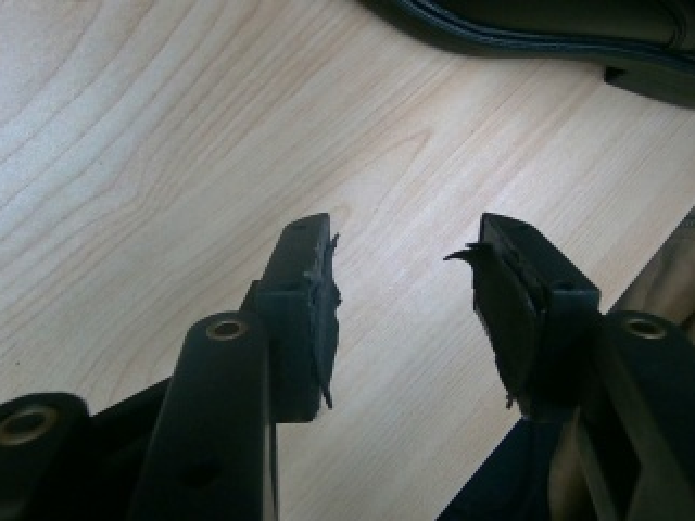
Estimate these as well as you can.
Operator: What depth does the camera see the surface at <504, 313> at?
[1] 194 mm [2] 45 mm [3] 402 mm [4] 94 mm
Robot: 4
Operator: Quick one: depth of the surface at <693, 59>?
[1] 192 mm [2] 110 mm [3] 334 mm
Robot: 1
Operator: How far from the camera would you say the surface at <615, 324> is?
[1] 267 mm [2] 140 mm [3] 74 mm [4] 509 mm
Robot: 3
